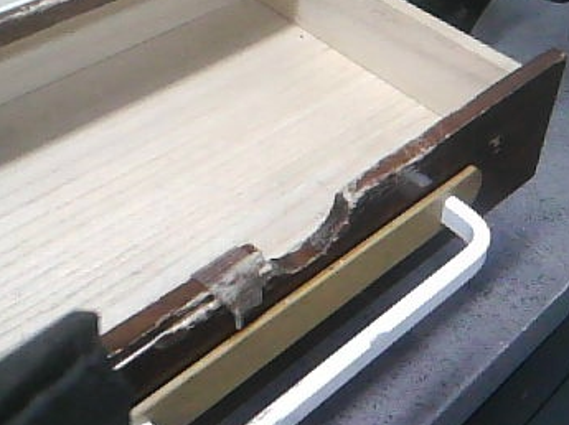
Query: Where along the depth axis is the surface at (518, 53), counting from the camera?
A: 67.0 cm
B: 31.5 cm
Result: A
Query: What's the camera depth reading for the surface at (368, 188)?
A: 54.2 cm
B: 30.4 cm
Result: B
Query: How far do you reckon the surface at (498, 27) is from the surface at (368, 188)?
A: 85.6 cm
B: 45.6 cm
Result: B
Query: How far would I have to move to get from the surface at (165, 168) to the surface at (518, 53) in a straight line?
A: 20.3 cm
B: 10.9 cm
C: 38.0 cm
D: 5.8 cm
Result: C
Query: is the camera less than 40 cm away from the surface at (498, 27)
A: Yes
B: No
Result: B
Query: At what distance from the camera does the surface at (165, 168) appear?
A: 88.0 cm
B: 41.5 cm
C: 186.4 cm
D: 19.6 cm
Result: B
Query: Compute the depth of the surface at (495, 112) in camera coordinates.
A: 17.0 cm
B: 8.6 cm
C: 33.7 cm
Result: C
Query: Would you say the surface at (208, 346) lies more than 20 cm from where the camera is?
A: No
B: Yes
Result: B
